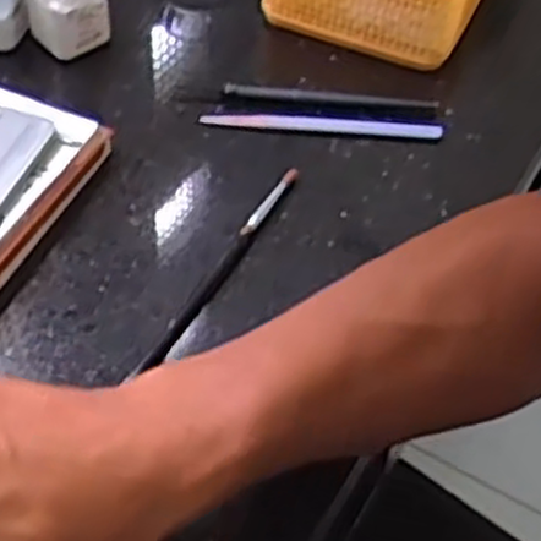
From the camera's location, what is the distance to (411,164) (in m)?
0.55

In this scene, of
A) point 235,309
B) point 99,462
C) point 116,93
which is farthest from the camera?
point 116,93

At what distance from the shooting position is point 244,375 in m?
0.37

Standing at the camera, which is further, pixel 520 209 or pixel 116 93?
pixel 116 93

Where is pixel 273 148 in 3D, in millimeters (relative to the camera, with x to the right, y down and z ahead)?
(2, -72, 553)

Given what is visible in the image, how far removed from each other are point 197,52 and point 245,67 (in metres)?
0.04

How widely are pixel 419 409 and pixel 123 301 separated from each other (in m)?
0.16

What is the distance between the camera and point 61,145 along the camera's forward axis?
51.1 centimetres

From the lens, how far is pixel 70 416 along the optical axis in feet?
1.09

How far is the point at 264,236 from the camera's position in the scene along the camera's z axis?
0.50m

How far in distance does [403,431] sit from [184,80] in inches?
11.12

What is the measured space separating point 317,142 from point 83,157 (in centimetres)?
13.8

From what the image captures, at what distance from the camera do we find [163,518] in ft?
1.08

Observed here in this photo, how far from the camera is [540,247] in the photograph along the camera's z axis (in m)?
0.41

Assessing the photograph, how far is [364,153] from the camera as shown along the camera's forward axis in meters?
0.55

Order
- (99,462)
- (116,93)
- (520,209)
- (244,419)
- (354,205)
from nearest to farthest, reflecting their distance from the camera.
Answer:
(99,462), (244,419), (520,209), (354,205), (116,93)

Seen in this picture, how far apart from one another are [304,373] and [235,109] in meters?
0.24

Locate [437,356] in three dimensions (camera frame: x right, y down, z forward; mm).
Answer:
(69, 36, 397)

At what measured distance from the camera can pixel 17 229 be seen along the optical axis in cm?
48.0

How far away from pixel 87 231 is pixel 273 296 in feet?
0.35

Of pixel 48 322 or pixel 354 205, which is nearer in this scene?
pixel 48 322

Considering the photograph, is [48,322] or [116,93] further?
[116,93]

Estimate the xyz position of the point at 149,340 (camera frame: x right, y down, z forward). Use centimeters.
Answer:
(-5.8, 3.4, 45.8)
